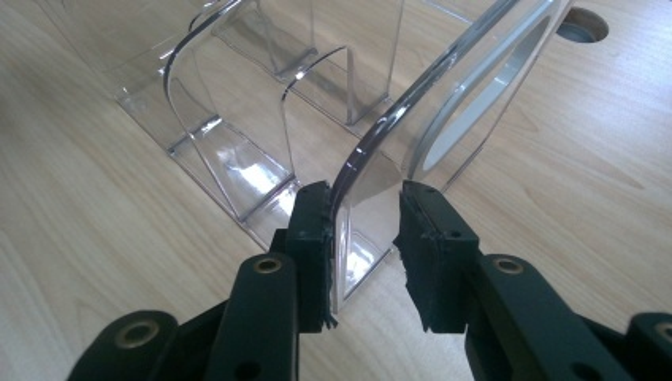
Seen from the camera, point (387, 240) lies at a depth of 20.8 cm.
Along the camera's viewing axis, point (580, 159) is 23.3 cm out.
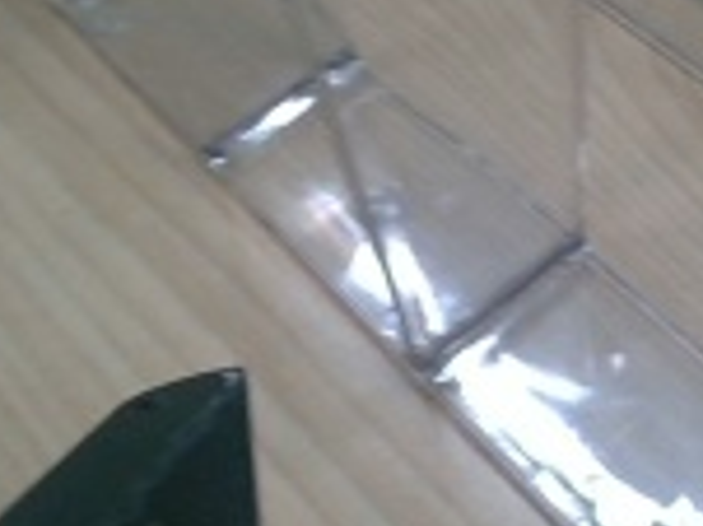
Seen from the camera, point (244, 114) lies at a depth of 26.2 cm.
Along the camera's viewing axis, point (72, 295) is 24.3 cm out.
